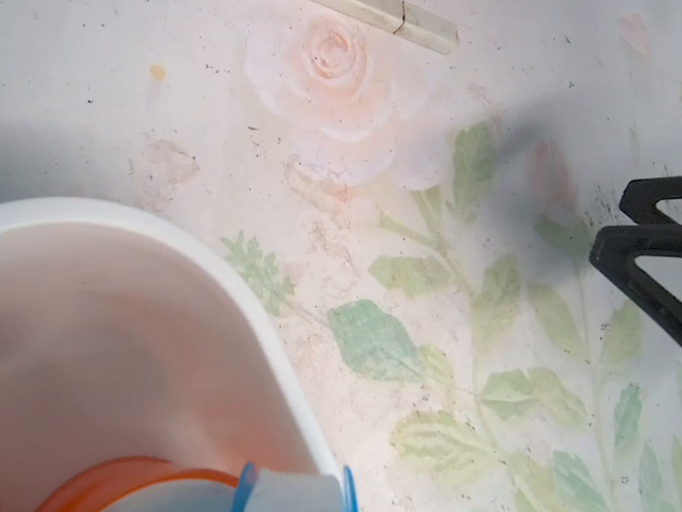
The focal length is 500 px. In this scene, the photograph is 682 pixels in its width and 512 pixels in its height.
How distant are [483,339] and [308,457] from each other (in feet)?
0.50

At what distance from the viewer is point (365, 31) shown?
9.97 inches

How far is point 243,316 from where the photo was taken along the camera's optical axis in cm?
12.1

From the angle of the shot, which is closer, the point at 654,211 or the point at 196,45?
the point at 196,45

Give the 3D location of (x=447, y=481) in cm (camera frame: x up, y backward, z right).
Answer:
(-9.3, -22.5, 4.6)

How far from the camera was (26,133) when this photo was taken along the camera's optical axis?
0.16 meters

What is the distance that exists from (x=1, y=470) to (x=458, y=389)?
0.18m

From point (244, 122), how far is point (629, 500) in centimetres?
27.6

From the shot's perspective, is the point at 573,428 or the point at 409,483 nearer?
the point at 409,483

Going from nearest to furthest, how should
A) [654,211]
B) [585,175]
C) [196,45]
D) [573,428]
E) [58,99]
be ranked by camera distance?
1. [58,99]
2. [196,45]
3. [654,211]
4. [573,428]
5. [585,175]

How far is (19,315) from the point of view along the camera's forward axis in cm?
14.8

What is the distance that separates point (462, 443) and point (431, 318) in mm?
55

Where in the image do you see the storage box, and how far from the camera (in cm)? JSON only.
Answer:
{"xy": [60, 214], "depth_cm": 10.6}

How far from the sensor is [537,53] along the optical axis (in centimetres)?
32.8

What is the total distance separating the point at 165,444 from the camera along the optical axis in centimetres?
16.5

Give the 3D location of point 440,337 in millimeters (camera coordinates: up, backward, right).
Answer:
(-36, -239, 45)

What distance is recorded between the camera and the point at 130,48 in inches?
7.36

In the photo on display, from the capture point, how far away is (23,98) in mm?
163
